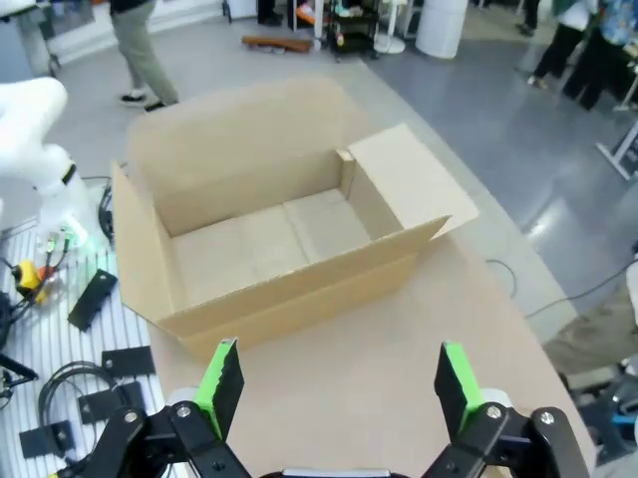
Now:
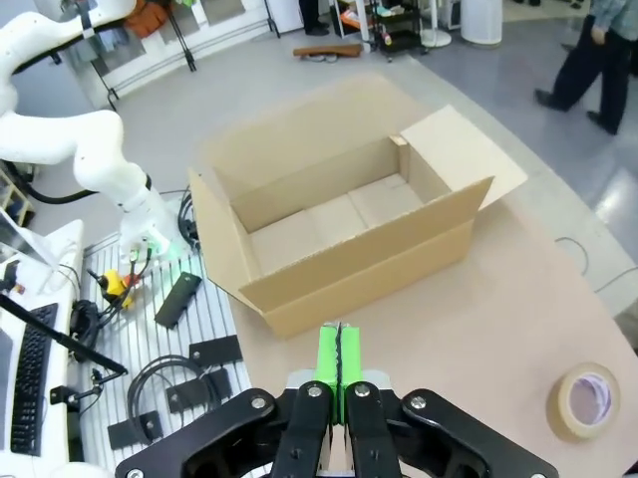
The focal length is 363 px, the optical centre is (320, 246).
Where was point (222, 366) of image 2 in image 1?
[136, 379]
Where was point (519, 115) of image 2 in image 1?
[462, 133]
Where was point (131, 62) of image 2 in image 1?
[78, 29]
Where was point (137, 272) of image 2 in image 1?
[52, 264]
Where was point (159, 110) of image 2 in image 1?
[99, 82]
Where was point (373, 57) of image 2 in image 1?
[322, 55]
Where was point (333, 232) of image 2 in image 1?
[263, 246]
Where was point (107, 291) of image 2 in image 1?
[20, 283]
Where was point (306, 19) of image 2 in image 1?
[261, 8]
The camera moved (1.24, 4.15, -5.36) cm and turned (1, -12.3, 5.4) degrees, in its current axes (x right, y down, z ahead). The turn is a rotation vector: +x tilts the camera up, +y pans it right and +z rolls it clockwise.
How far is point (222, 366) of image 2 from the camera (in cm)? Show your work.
Match in image 1: (136, 379)
Lens distortion: too large to triangulate
Estimated depth ≈ 71.7 cm
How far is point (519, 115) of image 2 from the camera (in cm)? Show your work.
Match in image 1: (462, 133)
Lens distortion: too large to triangulate
Estimated depth ≈ 209.0 cm
